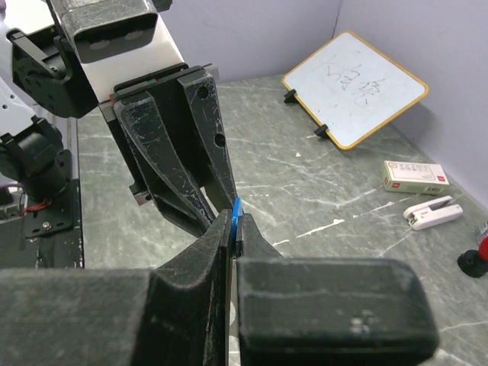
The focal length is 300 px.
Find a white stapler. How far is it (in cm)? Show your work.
Location: (432, 213)
Edge pixels: (408, 220), (458, 205)
Size in pixels = sqrt((458 - 408)^2 + (220 - 205)^2) = 52 px
Physical size ≈ 9.9 cm
Depth = focal length * physical size / size in pixels = 300 * 9.9 / 52 = 57.1 cm
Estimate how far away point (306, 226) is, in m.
0.527
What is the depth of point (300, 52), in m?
0.885
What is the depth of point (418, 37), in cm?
64.3
